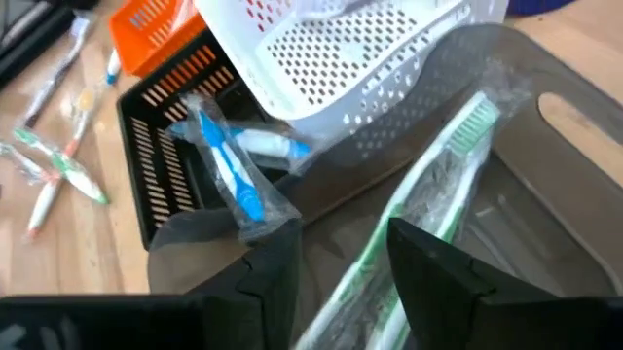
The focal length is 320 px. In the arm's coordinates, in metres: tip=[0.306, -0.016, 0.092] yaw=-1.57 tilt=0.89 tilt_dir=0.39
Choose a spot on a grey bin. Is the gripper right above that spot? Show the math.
Grey bin: pixel (574, 194)
Spot straight below the gripper: (381, 257)
Error right in the image ≈ 0.088 m
Error up in the image ≈ 0.024 m
Image right, in the arm's axes = (cos(yaw), sin(yaw)) = (cos(-1.57), sin(-1.57)) = (0.001, -1.000)
Image up, in the arm's axes = (-sin(yaw), cos(yaw)) = (1.000, 0.001)
Move = error right · image right + error up · image up = 0.088 · (0.001, -1.000) + 0.024 · (1.000, 0.001) = (0.024, -0.088) m
Goal = tip + move = (0.306, -0.016) + (0.024, -0.088) = (0.330, -0.104) m
Length of the move = √(0.024² + (-0.088)²) = 0.091 m
Lined up (within 0.02 m)? 0.091 ≥ 0.02, so no
